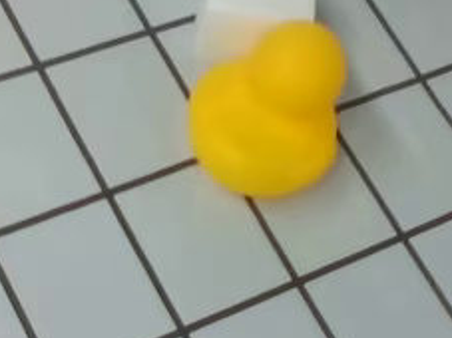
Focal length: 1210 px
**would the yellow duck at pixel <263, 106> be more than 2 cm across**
yes

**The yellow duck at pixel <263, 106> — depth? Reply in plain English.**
It's 34.6 cm away.

